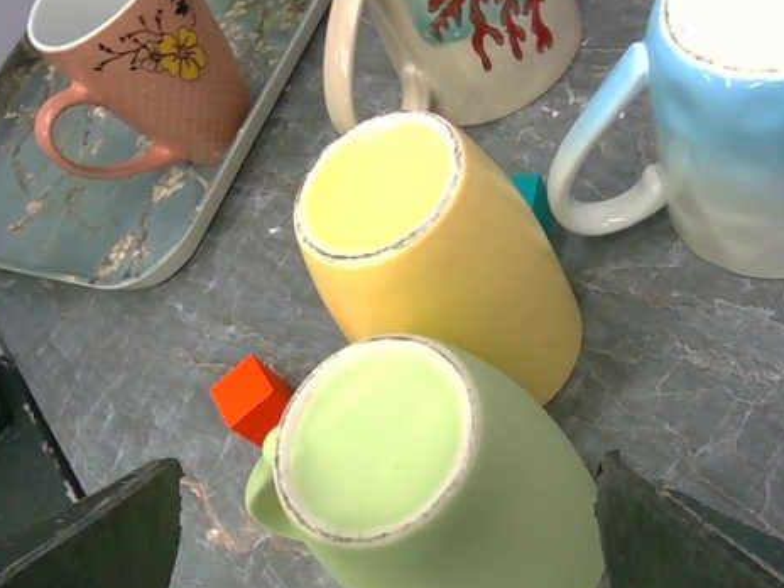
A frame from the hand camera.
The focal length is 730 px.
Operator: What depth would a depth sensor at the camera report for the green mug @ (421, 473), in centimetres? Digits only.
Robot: 17.0
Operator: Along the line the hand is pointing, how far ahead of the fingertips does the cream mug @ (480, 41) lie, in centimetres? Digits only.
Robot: 23.6
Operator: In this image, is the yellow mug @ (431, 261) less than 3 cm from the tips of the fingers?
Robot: no
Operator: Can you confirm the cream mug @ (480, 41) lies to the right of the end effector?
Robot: yes
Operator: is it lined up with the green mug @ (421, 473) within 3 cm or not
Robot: yes
